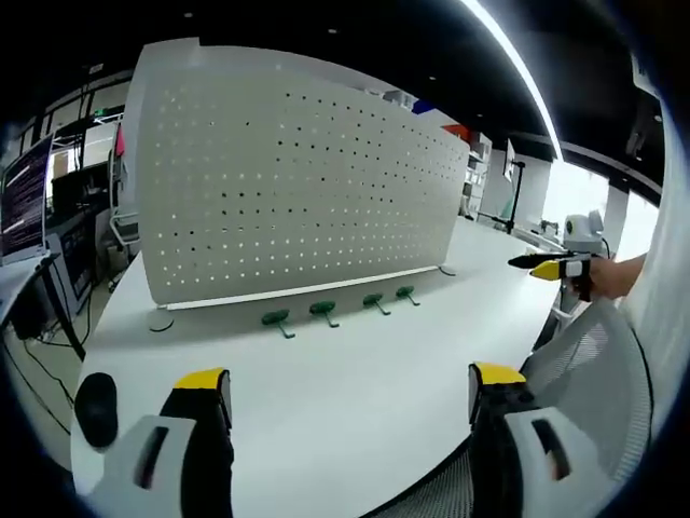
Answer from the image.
depth difference (the spot at 417,96 farther than the spot at 409,370): 282.5 cm
distance camera to the spot at 478,180: 407.4 cm
camera-to-spot at 203,207 distance: 26.8 cm
Euclidean distance the spot at 417,96 to the spot at 409,370: 433.7 cm
viewer distance to the spot at 327,344: 30.4 cm
the spot at 447,301 or the spot at 307,370 farther away: the spot at 447,301
